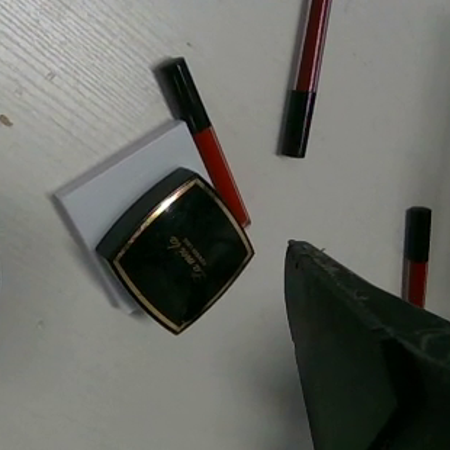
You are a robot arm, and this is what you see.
the compact real width (cm) ... 6.4
